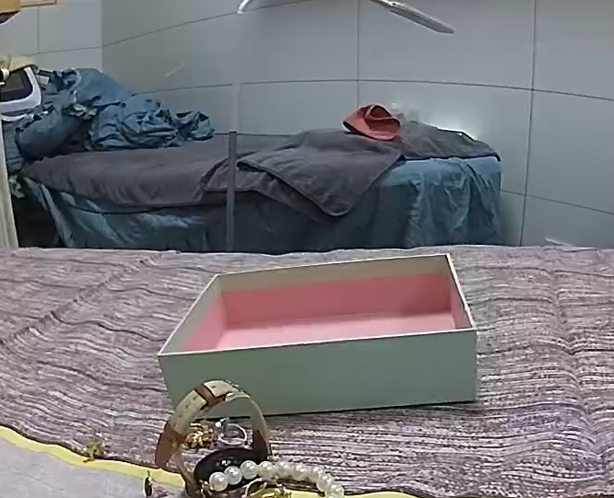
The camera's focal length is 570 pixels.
Query: Of the spot at pixel [139, 134] and the spot at pixel [212, 65], which is a longer way from the camera? Reply in plain English.
Result: The more distant is the spot at pixel [212, 65].
Query: Of the spot at pixel [315, 214] and the spot at pixel [255, 50], which is a longer way from the camera? Reply in plain English.
Result: The more distant is the spot at pixel [255, 50].
Query: Of the spot at pixel [109, 159] and the spot at pixel [466, 393], which is a longer way from the camera? Reply in plain English.
Result: The more distant is the spot at pixel [109, 159].
Query: Under 0.3 m from the camera, the spot at pixel [8, 348]? (Y/N)
Result: N
